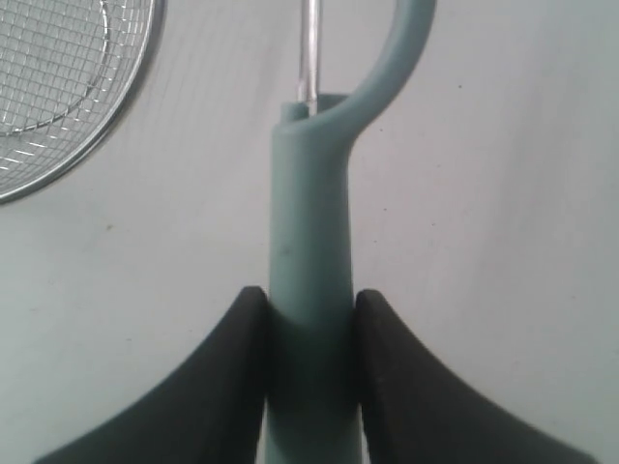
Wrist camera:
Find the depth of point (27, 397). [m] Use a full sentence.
The camera sees point (27, 397) at a depth of 0.263 m.
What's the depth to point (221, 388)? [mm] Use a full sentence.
In camera coordinates, point (221, 388) has a depth of 76 mm.
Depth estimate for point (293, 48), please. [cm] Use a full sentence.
Point (293, 48) sits 25.9 cm from the camera.
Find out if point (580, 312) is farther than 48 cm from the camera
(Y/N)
N
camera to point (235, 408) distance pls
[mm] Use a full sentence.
Looking through the camera, point (235, 408) is about 75 mm away.
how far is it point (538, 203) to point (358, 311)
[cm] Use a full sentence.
The Euclidean distance from point (538, 203) to point (358, 311) measures 18.7 cm.
